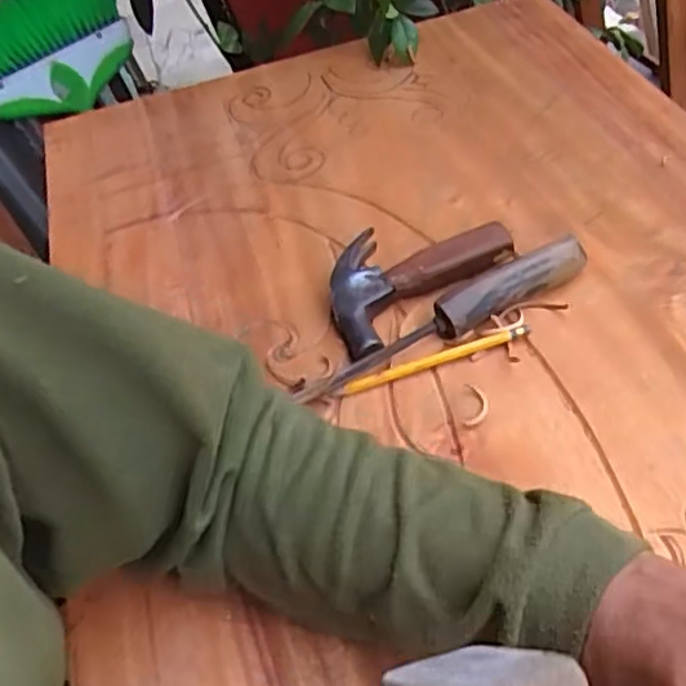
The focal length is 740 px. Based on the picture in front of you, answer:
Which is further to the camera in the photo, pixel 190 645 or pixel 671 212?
pixel 671 212

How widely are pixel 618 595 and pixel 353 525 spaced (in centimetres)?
12.7

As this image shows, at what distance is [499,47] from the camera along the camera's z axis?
0.769 meters

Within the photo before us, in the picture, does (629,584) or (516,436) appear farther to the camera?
(516,436)

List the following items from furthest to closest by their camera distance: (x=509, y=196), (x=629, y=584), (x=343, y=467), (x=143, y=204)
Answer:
(x=143, y=204), (x=509, y=196), (x=343, y=467), (x=629, y=584)

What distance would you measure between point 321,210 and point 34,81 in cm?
78.5

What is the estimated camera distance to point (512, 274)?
0.520 meters

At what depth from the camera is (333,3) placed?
2.543 ft

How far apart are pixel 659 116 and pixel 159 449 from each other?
544 mm

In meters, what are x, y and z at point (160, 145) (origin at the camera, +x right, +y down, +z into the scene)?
(-0.177, -0.198, 0.746)

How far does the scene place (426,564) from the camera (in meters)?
0.353

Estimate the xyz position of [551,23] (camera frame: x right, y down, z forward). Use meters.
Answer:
(0.234, -0.361, 0.770)

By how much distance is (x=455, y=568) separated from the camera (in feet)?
1.133

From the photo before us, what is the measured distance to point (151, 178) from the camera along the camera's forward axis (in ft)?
2.336

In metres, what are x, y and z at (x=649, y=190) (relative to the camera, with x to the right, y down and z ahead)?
(0.263, -0.130, 0.592)

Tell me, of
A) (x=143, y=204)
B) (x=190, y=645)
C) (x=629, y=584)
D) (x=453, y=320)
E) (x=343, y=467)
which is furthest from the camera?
(x=143, y=204)

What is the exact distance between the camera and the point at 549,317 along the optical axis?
1.748 ft

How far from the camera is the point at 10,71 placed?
1.180 metres

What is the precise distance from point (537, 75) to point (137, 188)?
41.7 centimetres

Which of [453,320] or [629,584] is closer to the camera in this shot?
[629,584]

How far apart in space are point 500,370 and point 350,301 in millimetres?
122

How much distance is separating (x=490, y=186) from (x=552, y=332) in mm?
169

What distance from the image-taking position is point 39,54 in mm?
1186
